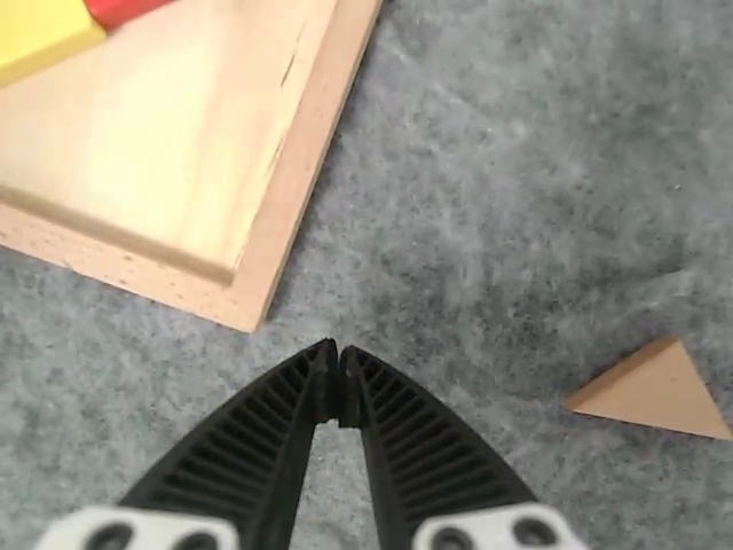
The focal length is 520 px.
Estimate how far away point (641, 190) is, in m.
0.141
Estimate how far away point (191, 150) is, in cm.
13.5
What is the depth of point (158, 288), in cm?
12.8
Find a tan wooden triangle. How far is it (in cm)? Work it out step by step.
Location: (653, 390)
Endpoints: (647, 425), (663, 337)
Span in pixels = √((663 - 647)² + (425 - 337)²) = 89 px
Physical span ≈ 2.4 cm
Depth = focal length × physical span / span in pixels = 520 × 2.4 / 89 = 14.0 cm
